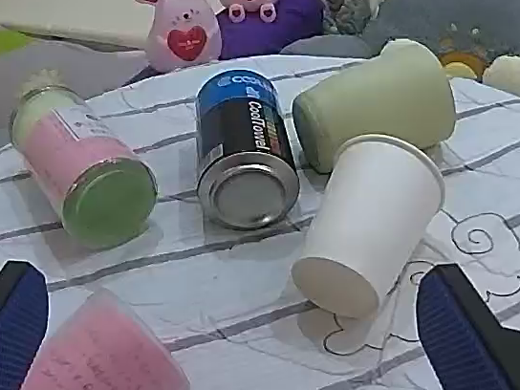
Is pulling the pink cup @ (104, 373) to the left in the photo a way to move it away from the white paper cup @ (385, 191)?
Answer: yes
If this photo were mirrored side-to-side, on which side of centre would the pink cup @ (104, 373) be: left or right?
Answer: right
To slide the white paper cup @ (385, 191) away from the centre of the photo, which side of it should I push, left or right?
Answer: left
